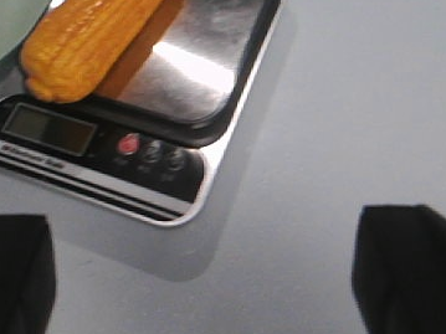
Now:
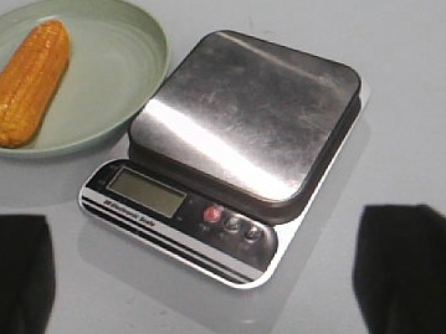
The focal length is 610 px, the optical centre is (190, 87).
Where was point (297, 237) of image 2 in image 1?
[227, 157]
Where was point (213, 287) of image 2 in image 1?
[138, 227]
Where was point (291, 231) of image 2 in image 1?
[219, 151]
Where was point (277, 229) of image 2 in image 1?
[203, 151]
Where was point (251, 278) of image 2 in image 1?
[180, 212]
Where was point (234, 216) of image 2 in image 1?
[153, 144]
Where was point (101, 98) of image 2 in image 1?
out of view
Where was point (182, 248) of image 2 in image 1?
[97, 190]
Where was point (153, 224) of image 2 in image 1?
[61, 165]
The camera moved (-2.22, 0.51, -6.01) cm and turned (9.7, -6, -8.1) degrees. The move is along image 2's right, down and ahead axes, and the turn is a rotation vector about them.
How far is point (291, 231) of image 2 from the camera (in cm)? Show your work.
Match in image 1: (219, 151)
Lens distortion: small
With the camera's turn undone = (219, 151) rotated by (-9.7, 6, 8.1) degrees = (268, 268)
Shift in y = 268 − 231 = 37 px
Pixels from centre = 268 − 87 = 181 px
Depth = (focal length × move down − pixels from centre × move ahead) ÷ shift = (610 × 0.51 − 181 × (-6.01)) ÷ 37 = (311.1 − (-1087.81)) ÷ 37 = 1398.91 ÷ 37 = 37.8 cm
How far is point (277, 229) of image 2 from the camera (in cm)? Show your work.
Match in image 1: (203, 151)
Lens distortion: small
With the camera's turn undone = (203, 151) rotated by (-9.7, 6, 8.1) degrees = (252, 265)
Shift in y = 265 − 229 = 36 px
Pixels from centre = 265 − 87 = 178 px
Depth = (focal length × move down − pixels from centre × move ahead) ÷ shift = (610 × 0.51 − 178 × (-6.01)) ÷ 36 = (311.1 − (-1069.78)) ÷ 36 = 1380.88 ÷ 36 = 38.4 cm
